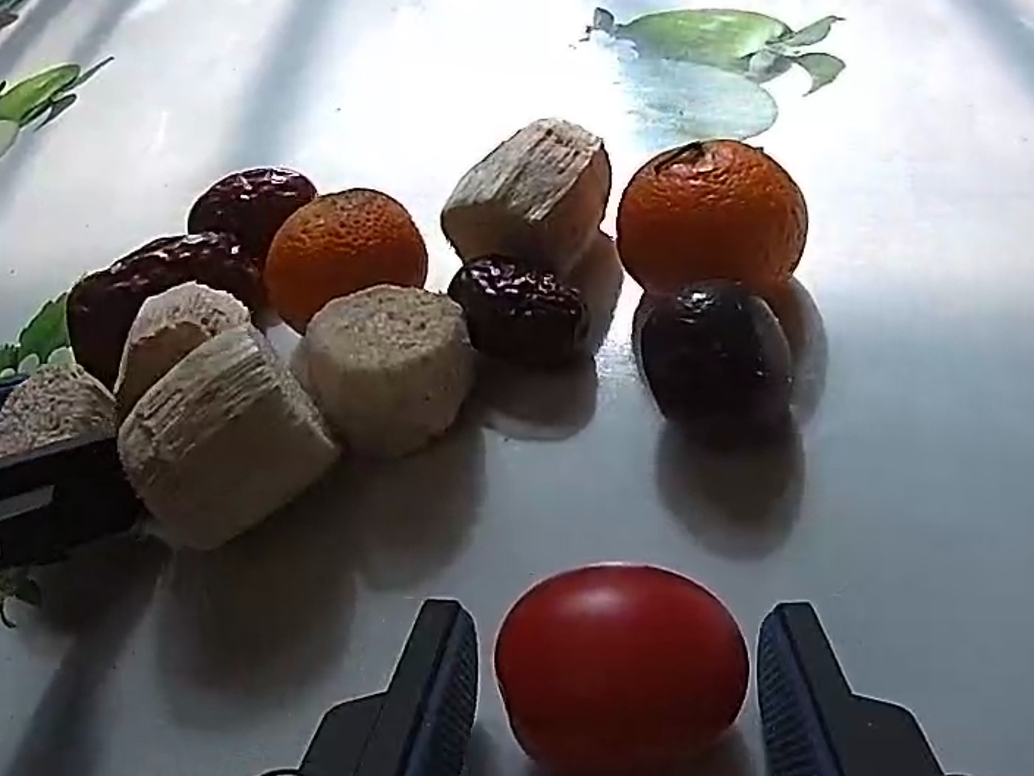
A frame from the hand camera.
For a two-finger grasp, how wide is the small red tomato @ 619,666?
roughly 1.2 inches

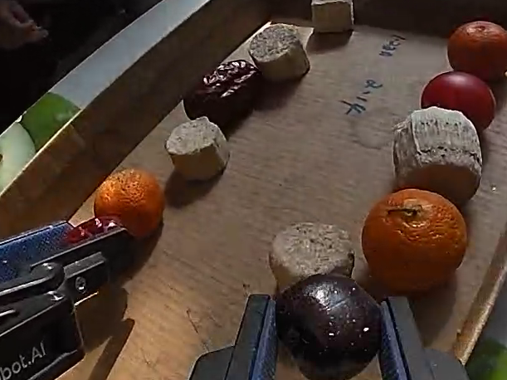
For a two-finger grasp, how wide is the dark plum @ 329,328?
roughly 0.9 inches

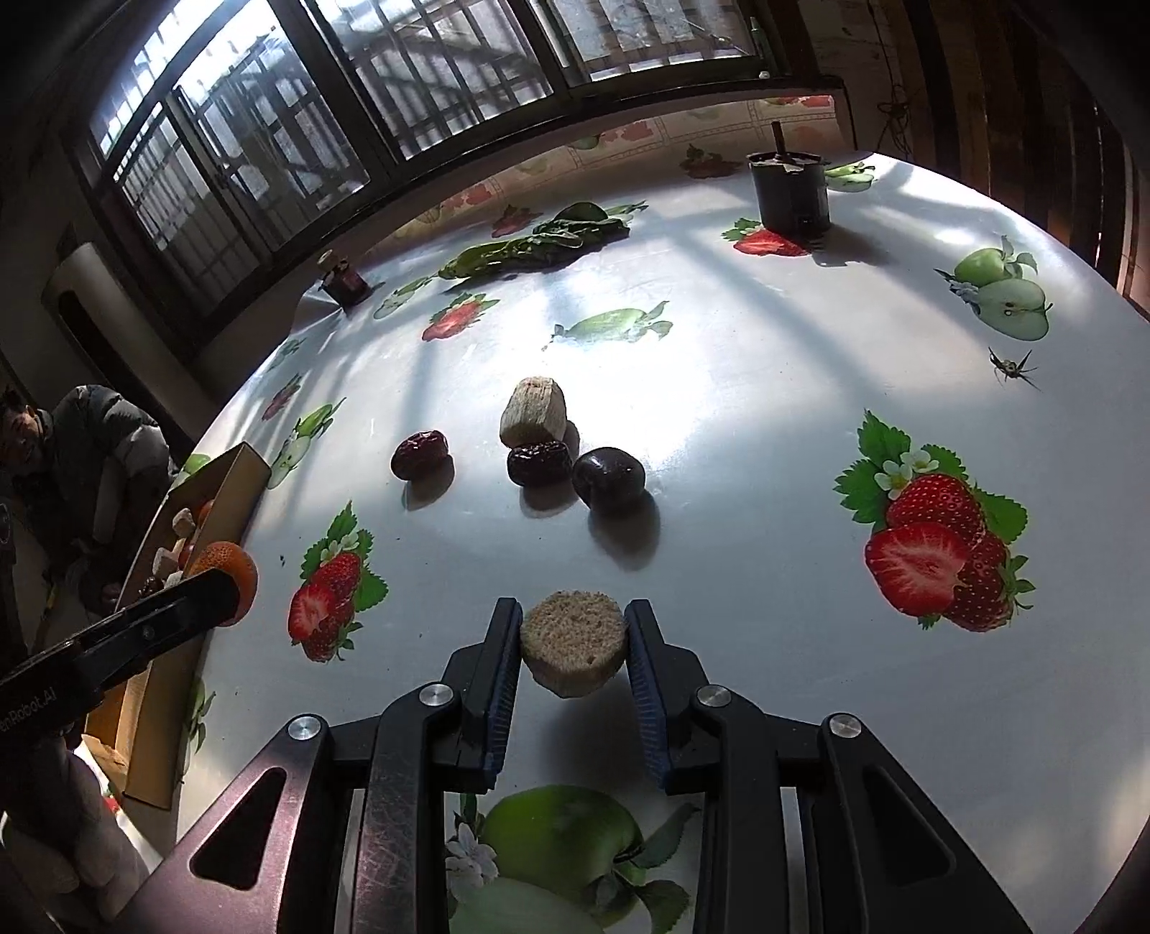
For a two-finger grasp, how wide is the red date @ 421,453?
roughly 0.9 inches

